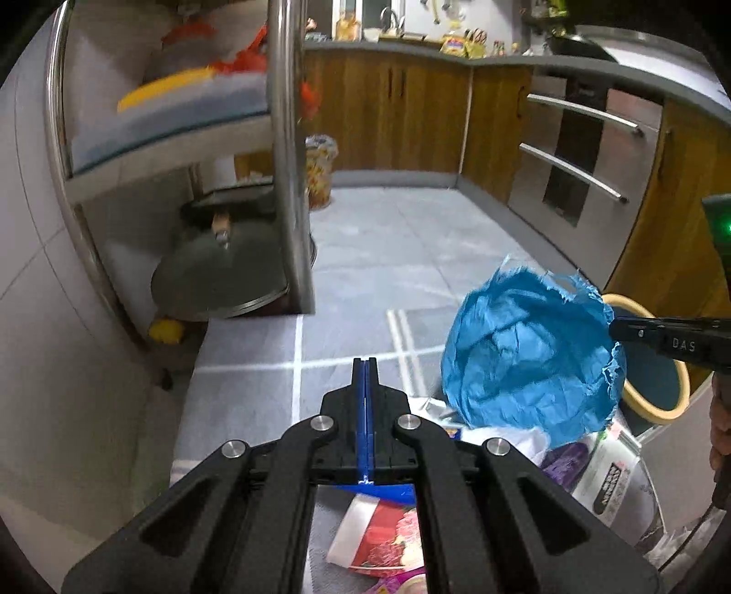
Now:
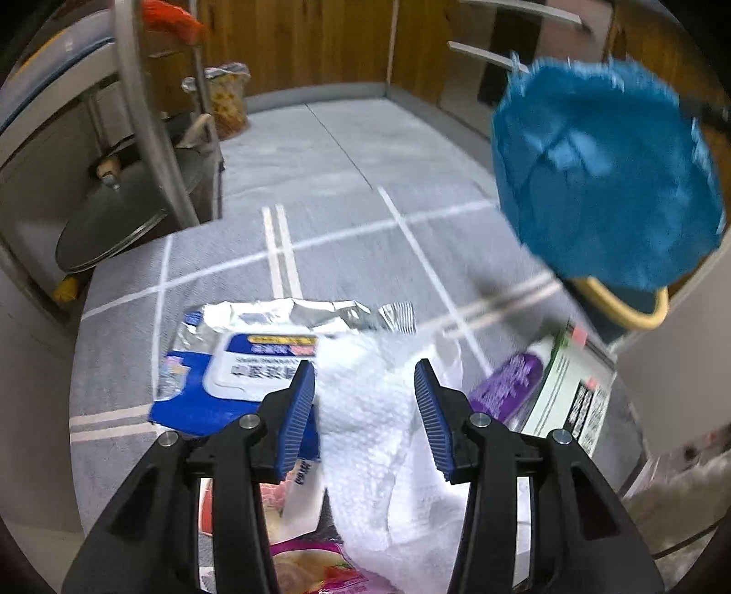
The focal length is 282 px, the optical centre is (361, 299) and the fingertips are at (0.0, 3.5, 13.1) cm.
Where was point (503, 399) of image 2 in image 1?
[564, 472]
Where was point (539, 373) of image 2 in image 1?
[586, 456]
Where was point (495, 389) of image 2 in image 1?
[560, 466]
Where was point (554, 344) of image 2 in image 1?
[597, 435]
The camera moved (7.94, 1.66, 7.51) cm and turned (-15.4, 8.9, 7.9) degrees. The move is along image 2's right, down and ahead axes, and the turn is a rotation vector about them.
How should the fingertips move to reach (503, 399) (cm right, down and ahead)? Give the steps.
In image 1: (564, 472)
Lens distortion: too large to triangulate
Depth: about 14.5 cm
Right of the camera: about 8.5 cm
Down from the camera: about 6.0 cm
From the fingertips = (right, down, depth) - fingertips = (8.5, 6.0, 14.5) - (0.0, 3.5, 13.1) = (8.5, 2.5, 1.4) cm
Is that point where the fingertips would close? no
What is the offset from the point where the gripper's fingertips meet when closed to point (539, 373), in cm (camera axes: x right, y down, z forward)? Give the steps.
In image 1: (586, 456)
Lens distortion: too large to triangulate
Depth: about 16.6 cm
Right of the camera: about 12.6 cm
Down from the camera: about 5.3 cm
From the fingertips = (right, down, depth) - fingertips = (12.6, 5.3, 16.6) - (0.0, 3.5, 13.1) = (12.6, 1.8, 3.5) cm
Is that point where the fingertips would close? no
